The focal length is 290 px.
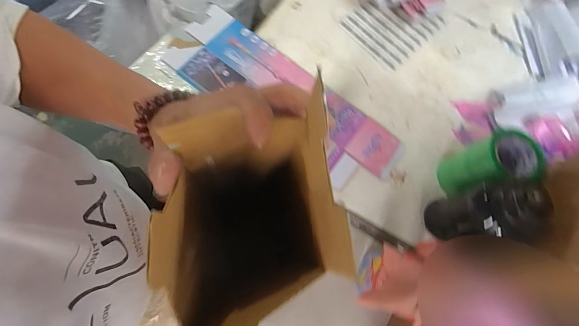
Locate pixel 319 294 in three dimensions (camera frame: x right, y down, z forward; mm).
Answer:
(59, 258, 567)

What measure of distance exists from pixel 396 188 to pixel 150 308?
54.9 centimetres

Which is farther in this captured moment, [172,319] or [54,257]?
[172,319]

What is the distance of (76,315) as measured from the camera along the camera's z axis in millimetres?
242

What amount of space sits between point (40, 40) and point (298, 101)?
0.792ft

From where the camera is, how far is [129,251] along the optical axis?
0.323m

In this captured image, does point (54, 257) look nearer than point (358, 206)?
Yes

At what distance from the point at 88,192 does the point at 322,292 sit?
446mm

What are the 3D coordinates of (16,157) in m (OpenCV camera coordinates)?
(-0.200, -0.004, 0.211)

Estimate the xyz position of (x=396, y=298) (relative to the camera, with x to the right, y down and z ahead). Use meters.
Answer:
(0.149, 0.188, 0.401)

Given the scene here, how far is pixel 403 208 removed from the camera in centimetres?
62.9

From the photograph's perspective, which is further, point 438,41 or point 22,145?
point 438,41

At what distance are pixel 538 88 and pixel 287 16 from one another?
0.698 m

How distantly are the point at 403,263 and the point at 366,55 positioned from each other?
1.776 ft

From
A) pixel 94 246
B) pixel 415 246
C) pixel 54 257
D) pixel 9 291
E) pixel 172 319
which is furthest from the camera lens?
pixel 415 246

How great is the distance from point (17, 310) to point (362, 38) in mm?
816

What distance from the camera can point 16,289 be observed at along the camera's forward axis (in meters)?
0.184

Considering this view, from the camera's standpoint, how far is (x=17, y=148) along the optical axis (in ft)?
0.709

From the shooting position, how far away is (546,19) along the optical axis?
859mm

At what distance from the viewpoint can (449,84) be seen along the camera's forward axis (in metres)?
0.767

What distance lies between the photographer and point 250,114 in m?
0.170

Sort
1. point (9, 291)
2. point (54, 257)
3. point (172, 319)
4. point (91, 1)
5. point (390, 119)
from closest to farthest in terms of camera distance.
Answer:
point (9, 291)
point (54, 257)
point (172, 319)
point (390, 119)
point (91, 1)

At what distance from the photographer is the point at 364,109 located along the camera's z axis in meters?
0.708
